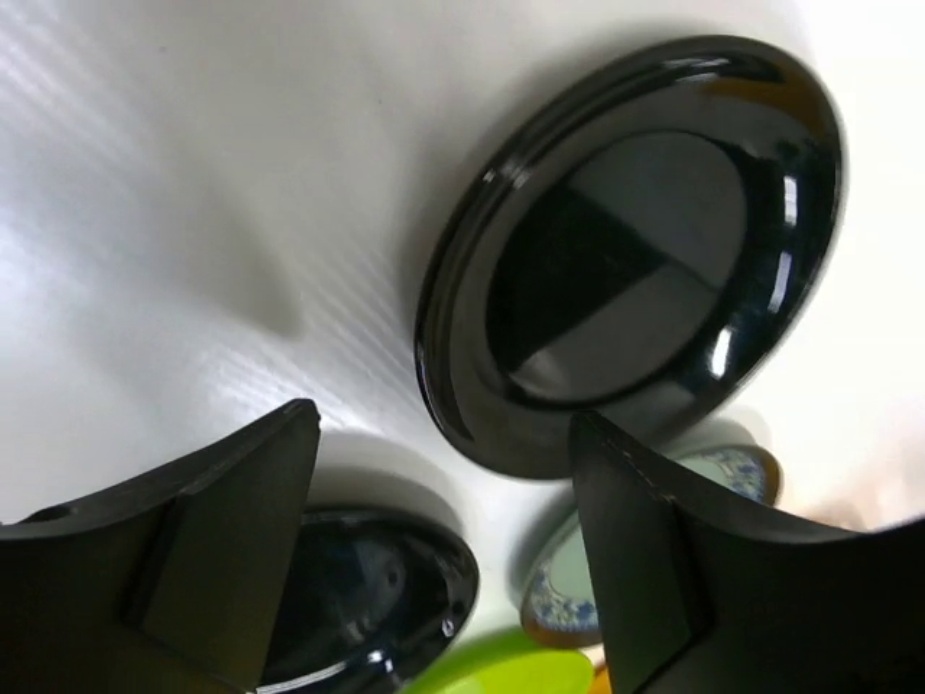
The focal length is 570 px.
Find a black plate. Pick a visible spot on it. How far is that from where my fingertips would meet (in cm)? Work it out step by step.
Where the fingertips would meet: pixel (439, 415), depth ≈ 14.9 cm
Black plate: pixel (633, 252), depth ≈ 17.7 cm
Forward = object depth − fingertip depth = 17.7 − 14.9 = 2.8 cm
Right of the fingertips ≈ 6.0 cm
Down from the fingertips ≈ -4.8 cm
Distance = √(forward² + right² + down²) = √(2.8² + 6.0² + (-4.8)²) = 8.2 cm
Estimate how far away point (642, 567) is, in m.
0.085
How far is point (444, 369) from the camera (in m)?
0.164
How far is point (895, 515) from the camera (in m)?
0.437
